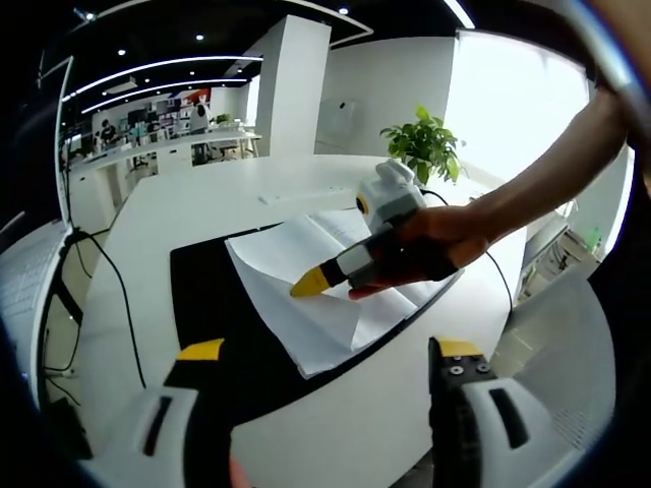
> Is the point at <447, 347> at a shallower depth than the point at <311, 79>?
Yes
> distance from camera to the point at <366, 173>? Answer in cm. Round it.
95 cm
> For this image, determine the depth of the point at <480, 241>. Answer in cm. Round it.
18 cm
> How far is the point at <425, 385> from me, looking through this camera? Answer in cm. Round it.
19 cm
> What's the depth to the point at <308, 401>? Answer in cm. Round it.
17 cm
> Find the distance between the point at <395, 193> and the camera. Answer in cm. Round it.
22 cm
